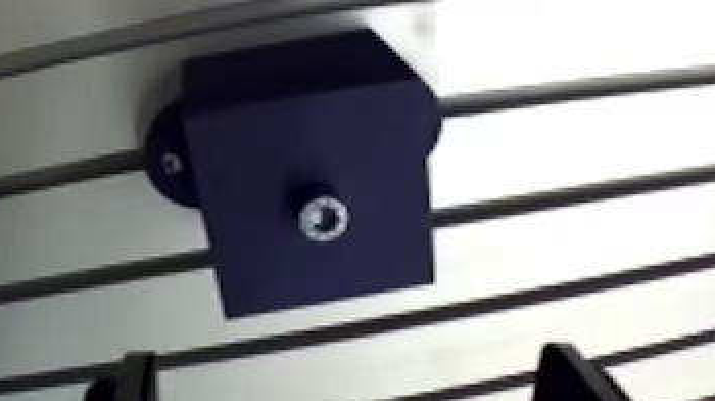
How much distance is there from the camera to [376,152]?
0.248 meters

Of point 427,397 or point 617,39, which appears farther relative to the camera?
point 427,397

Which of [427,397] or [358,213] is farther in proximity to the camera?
[427,397]

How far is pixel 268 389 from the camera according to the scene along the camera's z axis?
0.367 metres

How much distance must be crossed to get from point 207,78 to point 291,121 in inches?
1.71

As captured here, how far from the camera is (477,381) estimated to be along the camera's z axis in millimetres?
392

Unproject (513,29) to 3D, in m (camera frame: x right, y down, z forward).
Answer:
(0.065, -0.070, 0.312)

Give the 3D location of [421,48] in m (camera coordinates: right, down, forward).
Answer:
(0.027, -0.060, 0.309)

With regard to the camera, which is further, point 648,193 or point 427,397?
point 427,397

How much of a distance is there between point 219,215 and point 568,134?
168mm

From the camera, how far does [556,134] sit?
0.337 meters

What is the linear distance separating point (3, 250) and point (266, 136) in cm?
14.9

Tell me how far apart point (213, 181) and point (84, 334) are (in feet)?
0.457

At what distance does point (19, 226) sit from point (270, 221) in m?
0.128

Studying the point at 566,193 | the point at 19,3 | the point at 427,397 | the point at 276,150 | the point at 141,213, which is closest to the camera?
the point at 276,150

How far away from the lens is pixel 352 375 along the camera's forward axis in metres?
0.372

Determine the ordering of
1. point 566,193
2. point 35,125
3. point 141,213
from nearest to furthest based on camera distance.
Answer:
1. point 35,125
2. point 141,213
3. point 566,193

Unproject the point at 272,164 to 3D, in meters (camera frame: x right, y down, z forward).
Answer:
(-0.026, -0.011, 0.243)

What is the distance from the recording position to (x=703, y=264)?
0.387 metres

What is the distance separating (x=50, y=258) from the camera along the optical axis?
0.318 meters

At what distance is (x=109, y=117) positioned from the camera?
298 mm

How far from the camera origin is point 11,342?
0.331m
